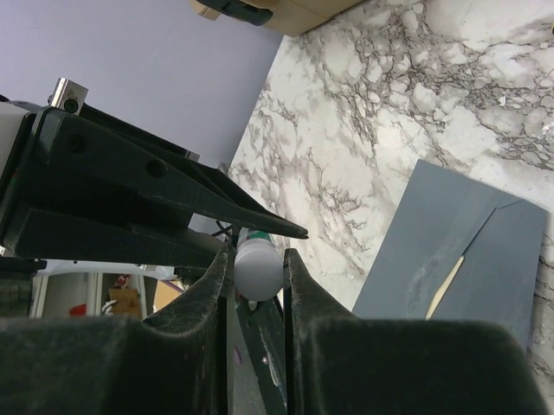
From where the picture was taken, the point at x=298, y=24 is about 53.5 cm away.
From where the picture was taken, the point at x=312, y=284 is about 9.9 cm away.
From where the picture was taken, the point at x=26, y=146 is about 13.4 cm away.
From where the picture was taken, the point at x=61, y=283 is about 265.8 cm away.
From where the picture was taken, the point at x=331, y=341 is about 3.2 cm away.
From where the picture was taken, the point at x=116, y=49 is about 61.7 cm away.
